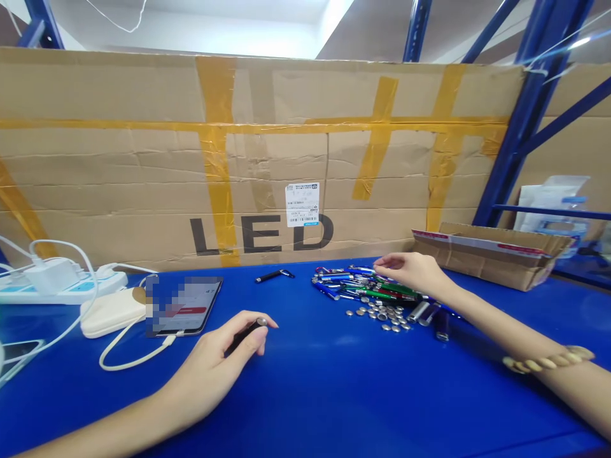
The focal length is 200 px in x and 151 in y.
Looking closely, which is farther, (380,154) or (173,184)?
(380,154)

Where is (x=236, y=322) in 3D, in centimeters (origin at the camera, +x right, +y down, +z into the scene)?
(-7.1, 12.6, 19.4)

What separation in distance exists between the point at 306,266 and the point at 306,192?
22.9 centimetres

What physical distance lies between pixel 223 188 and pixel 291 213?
0.17 metres

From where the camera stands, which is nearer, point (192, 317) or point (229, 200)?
point (192, 317)

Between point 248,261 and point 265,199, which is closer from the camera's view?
point 265,199

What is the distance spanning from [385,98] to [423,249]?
17.37 inches

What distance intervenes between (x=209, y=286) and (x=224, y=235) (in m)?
0.15

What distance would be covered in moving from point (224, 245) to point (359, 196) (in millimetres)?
350

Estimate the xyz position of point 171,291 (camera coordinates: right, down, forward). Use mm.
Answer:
(-245, 153, 329)

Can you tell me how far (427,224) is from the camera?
1.966ft

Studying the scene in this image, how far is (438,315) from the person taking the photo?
0.33 metres

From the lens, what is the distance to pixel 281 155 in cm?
40.2

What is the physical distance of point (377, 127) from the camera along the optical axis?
0.44 meters

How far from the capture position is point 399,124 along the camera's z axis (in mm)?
457

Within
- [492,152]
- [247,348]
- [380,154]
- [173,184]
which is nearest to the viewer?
[247,348]

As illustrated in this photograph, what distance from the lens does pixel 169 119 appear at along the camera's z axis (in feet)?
1.08

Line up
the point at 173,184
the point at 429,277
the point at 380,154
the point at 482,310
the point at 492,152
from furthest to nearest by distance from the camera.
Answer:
the point at 492,152 → the point at 380,154 → the point at 173,184 → the point at 429,277 → the point at 482,310

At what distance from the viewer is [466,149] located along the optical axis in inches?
21.04

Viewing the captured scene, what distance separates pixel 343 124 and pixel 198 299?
51.6cm

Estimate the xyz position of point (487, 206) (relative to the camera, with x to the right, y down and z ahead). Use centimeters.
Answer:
(45.9, -7.8, 61.4)

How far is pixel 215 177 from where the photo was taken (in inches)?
14.94

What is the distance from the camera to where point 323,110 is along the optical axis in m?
0.41
